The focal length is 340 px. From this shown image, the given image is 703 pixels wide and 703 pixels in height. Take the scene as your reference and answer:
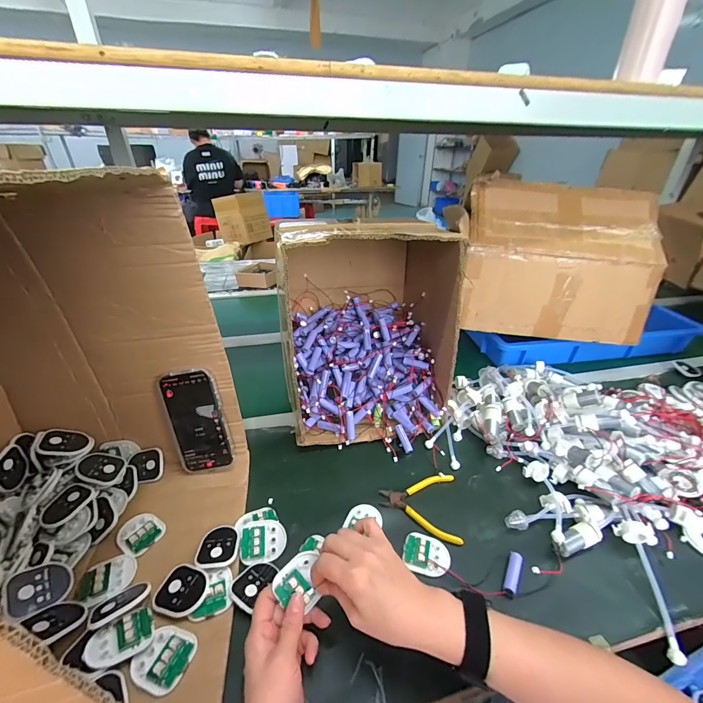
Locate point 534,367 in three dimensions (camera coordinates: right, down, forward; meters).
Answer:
(0.409, 0.035, 0.761)

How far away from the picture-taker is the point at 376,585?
1.016 ft

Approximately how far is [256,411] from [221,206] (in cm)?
179.6

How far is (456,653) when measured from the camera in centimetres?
29.4

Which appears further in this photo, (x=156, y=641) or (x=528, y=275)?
(x=528, y=275)

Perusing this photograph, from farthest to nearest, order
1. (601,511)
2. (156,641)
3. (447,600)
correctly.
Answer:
(601,511) → (156,641) → (447,600)

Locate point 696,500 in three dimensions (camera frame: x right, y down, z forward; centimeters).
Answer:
(50.6, 21.8, 50.0)

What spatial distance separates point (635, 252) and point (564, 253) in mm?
146

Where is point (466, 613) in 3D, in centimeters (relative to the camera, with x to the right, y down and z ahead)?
(10.6, 24.2, 31.4)

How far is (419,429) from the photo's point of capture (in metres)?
0.622

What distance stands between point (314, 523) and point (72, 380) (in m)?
0.400

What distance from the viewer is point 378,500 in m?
0.508

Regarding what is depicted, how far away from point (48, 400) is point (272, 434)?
329mm

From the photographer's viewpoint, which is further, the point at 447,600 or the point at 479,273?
the point at 479,273

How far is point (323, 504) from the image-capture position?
50.9 centimetres

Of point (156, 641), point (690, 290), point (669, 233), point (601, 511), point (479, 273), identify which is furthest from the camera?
point (669, 233)

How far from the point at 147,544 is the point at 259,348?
0.503 m

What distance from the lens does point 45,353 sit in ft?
1.501

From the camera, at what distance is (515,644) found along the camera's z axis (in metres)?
0.293

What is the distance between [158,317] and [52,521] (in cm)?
29.5

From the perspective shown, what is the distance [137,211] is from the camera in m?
0.376

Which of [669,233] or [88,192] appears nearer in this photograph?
[88,192]

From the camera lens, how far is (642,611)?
0.389 meters
